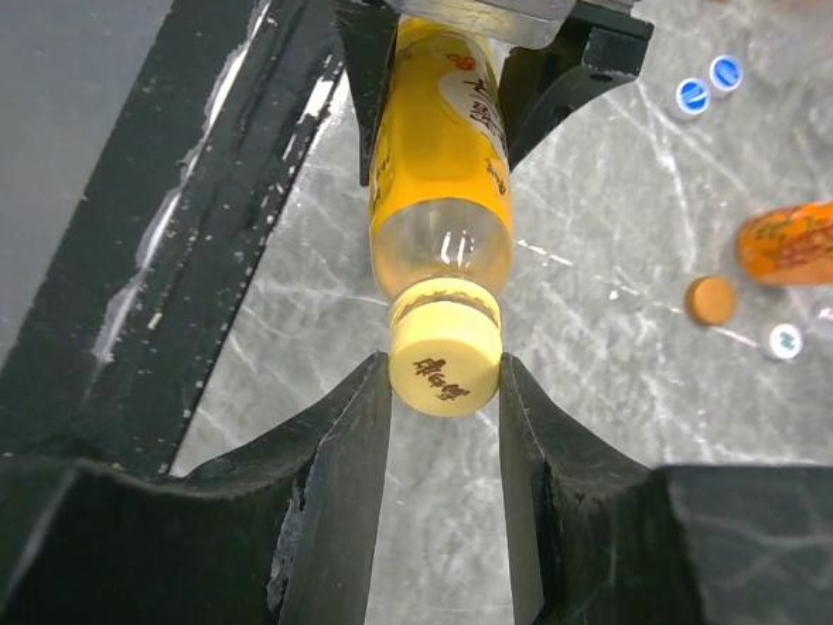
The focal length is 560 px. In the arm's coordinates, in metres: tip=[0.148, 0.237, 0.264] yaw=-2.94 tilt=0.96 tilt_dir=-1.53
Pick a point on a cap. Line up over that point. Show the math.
Cap: at (444, 320)
Spot straight below the gripper: (442, 371)
Offset right in the picture ≈ -0.002 m
Offset up in the picture ≈ 0.013 m
Picture right, in the arm's axes = (cos(yaw), sin(yaw)) = (cos(-2.94), sin(-2.94)) = (-0.980, -0.200)
Picture up, in the arm's axes = (-sin(yaw), cos(yaw)) = (0.200, -0.980)
Move = offset right · picture right + offset up · picture up = -0.002 · (-0.980, -0.200) + 0.013 · (0.200, -0.980) = (0.005, -0.012) m
Goal = tip + move = (0.148, 0.237) + (0.005, -0.012) = (0.153, 0.225) m
Length of the move = √(0.005² + (-0.012)²) = 0.013 m
Lined up already (within 0.02 m)? 0.013 < 0.02, so yes
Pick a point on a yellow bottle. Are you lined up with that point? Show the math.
Yellow bottle: at (441, 209)
Spot straight below the gripper: (442, 371)
Offset right in the picture ≈ 0.001 m
Offset up in the picture ≈ 0.046 m
Picture right, in the arm's axes = (cos(yaw), sin(yaw)) = (cos(-2.94), sin(-2.94)) = (-0.980, -0.200)
Picture up, in the arm's axes = (-sin(yaw), cos(yaw)) = (0.200, -0.980)
Move = offset right · picture right + offset up · picture up = 0.001 · (-0.980, -0.200) + 0.046 · (0.200, -0.980) = (0.008, -0.045) m
Goal = tip + move = (0.148, 0.237) + (0.008, -0.045) = (0.156, 0.192) m
Length of the move = √(0.008² + (-0.045)²) = 0.046 m
Lined up (within 0.02 m)? 0.046 ≥ 0.02, so no
